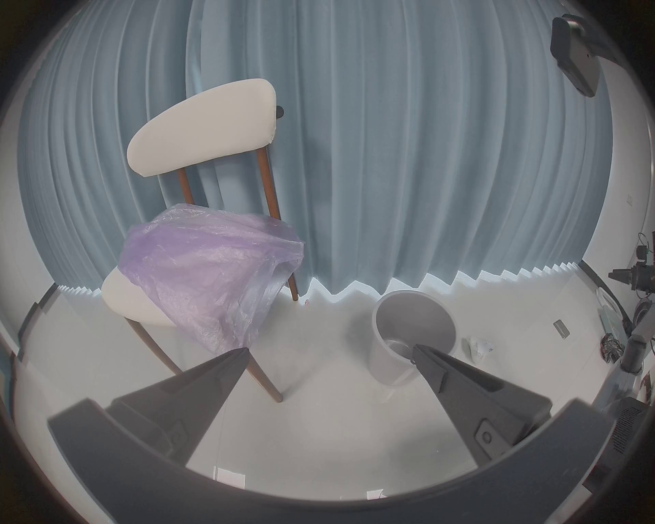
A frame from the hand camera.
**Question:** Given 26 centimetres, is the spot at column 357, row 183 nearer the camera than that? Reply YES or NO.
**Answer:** NO

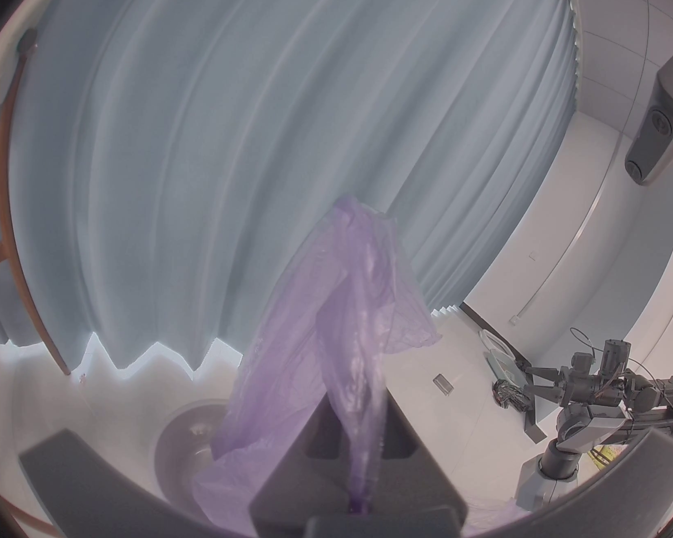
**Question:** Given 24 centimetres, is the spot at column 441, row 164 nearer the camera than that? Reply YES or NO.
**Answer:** NO

